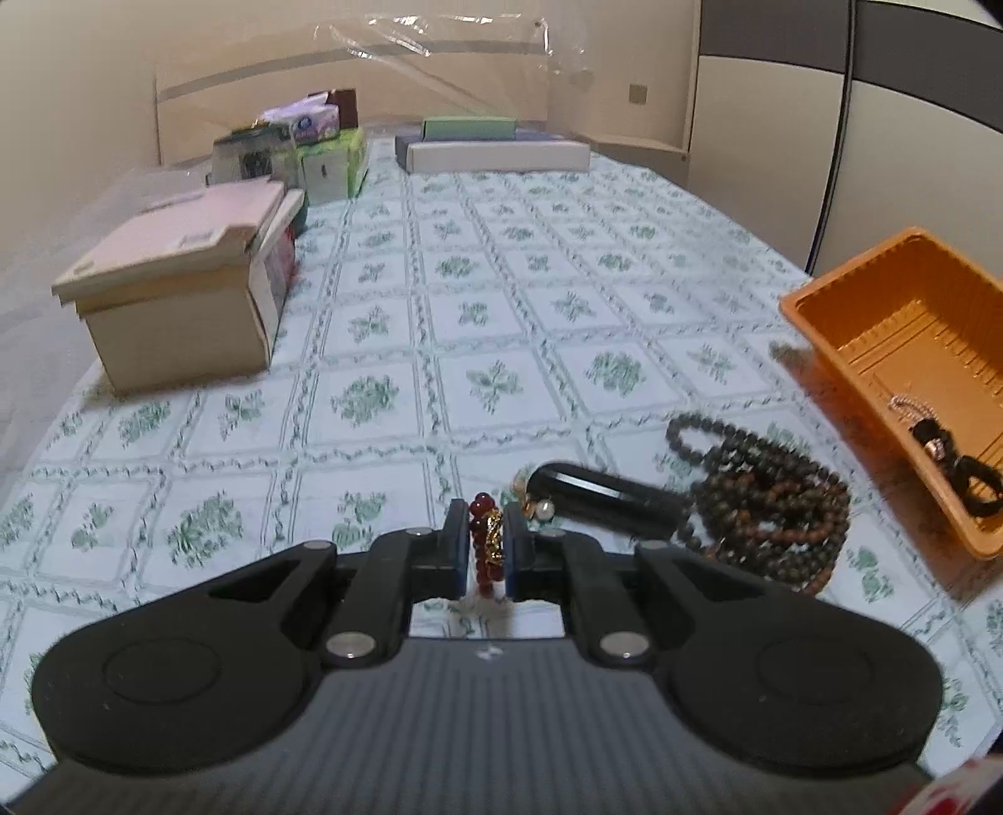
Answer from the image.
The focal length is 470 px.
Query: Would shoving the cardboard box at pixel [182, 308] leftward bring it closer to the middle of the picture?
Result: no
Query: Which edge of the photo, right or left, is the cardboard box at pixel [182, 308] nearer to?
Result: left
